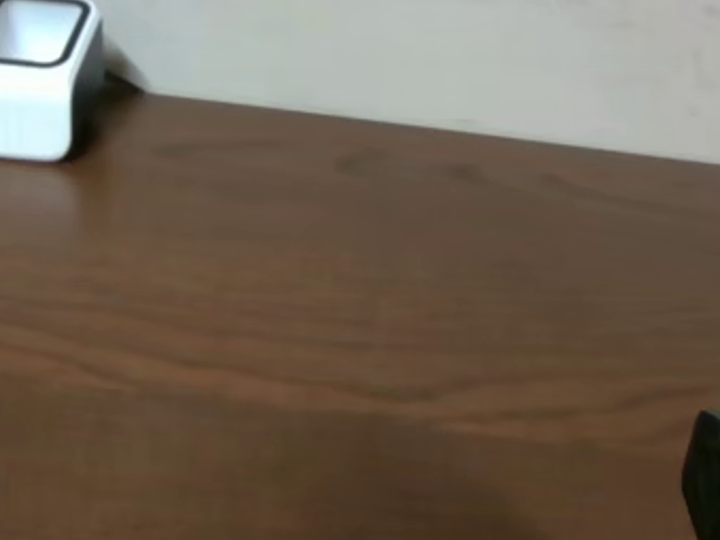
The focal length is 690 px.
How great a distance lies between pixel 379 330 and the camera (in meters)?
0.374

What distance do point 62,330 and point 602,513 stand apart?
26.2cm

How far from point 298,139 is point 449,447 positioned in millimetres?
314

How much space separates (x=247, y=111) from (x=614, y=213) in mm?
308

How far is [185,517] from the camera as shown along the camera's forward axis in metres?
0.267

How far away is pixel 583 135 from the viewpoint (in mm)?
603

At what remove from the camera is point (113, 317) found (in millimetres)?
352

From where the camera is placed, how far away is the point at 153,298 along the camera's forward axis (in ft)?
1.212

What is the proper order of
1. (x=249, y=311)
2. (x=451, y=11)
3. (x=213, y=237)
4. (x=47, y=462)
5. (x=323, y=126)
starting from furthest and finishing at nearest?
(x=323, y=126)
(x=451, y=11)
(x=213, y=237)
(x=249, y=311)
(x=47, y=462)

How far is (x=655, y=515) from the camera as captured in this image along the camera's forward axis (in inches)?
11.90

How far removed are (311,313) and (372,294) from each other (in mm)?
41

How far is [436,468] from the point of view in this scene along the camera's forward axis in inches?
11.98

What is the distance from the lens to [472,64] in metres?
0.568

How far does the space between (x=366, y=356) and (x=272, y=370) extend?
4.9 centimetres

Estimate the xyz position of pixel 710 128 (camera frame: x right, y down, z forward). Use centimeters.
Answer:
(30.0, -12.2, 59.8)

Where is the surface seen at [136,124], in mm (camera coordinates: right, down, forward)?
(-179, -117, 536)

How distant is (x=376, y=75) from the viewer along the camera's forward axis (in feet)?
1.882

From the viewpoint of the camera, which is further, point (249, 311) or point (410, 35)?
point (410, 35)

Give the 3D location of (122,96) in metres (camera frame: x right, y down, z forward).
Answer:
(-0.205, -0.149, 0.574)

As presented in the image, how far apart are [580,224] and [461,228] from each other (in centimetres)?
9.4

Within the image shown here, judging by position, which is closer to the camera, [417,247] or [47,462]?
[47,462]

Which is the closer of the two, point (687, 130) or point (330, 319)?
point (330, 319)

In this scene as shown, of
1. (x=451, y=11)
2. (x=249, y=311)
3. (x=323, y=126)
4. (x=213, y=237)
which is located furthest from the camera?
(x=323, y=126)
